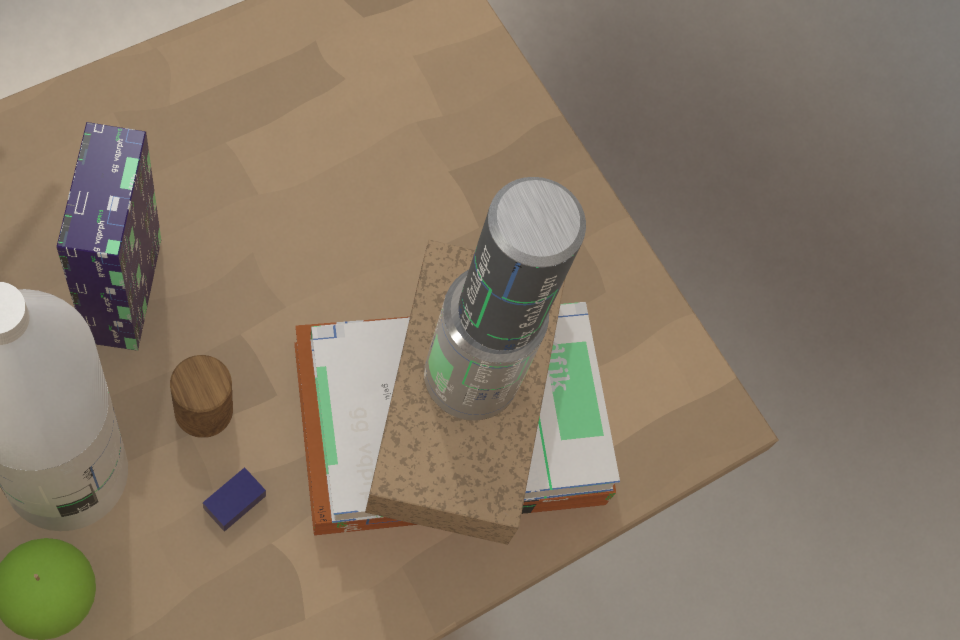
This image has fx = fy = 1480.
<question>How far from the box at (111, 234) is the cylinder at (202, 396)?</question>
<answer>around 144 millimeters</answer>
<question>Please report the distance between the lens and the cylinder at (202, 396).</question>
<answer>around 1035 millimeters</answer>
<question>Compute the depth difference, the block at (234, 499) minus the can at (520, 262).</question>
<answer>around 280 millimeters</answer>
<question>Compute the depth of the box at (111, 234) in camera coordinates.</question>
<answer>around 952 millimeters</answer>
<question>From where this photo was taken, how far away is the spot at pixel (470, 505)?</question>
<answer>around 985 millimeters</answer>
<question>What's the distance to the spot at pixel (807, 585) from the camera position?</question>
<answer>around 1858 millimeters</answer>
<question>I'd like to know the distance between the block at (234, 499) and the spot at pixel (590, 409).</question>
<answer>around 264 millimeters</answer>
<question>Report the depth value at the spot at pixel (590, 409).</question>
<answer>around 1075 millimeters</answer>
